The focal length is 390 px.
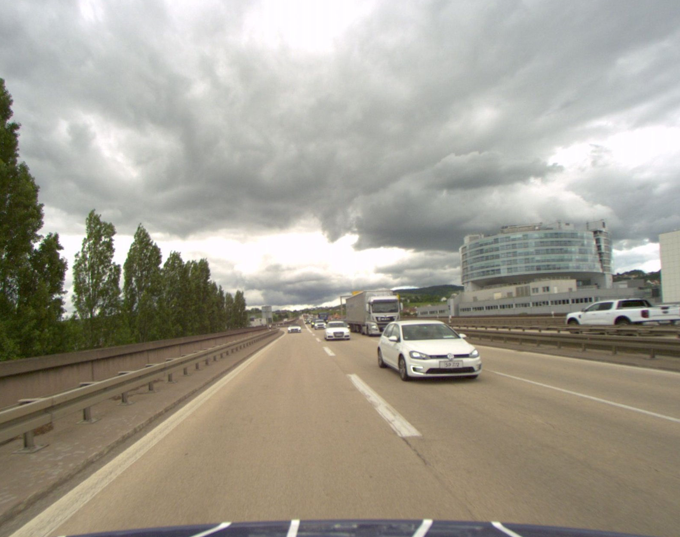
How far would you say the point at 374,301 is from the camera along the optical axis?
3394cm

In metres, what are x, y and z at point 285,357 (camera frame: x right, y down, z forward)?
(-2.53, 4.04, 17.16)

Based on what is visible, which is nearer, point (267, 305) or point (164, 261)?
point (164, 261)

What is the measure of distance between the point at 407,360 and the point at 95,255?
91.5ft

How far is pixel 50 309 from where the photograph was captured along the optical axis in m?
18.7

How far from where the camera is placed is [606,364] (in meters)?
12.2

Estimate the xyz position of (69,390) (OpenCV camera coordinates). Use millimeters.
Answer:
(-5029, 2223, 6502)

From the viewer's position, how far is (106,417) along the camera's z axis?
624 cm

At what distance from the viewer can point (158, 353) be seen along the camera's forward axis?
11.1 metres

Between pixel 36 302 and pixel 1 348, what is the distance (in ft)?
8.96

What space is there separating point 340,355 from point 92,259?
74.8 ft

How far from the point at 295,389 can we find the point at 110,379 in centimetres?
424

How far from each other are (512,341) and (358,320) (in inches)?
763

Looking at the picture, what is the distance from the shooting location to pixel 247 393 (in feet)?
28.8

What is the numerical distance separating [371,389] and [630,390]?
514 cm

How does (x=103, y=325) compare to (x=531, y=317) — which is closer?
(x=103, y=325)

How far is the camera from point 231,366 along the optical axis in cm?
1348

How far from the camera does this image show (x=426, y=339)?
11084 millimetres

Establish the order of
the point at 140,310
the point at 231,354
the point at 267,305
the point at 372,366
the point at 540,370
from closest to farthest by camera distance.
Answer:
the point at 540,370, the point at 372,366, the point at 231,354, the point at 140,310, the point at 267,305

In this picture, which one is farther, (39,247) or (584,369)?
(39,247)

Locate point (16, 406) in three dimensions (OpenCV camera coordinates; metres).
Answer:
(-4.90, 2.04, 5.16)

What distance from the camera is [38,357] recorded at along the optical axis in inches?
709

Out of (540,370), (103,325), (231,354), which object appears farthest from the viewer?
(103,325)
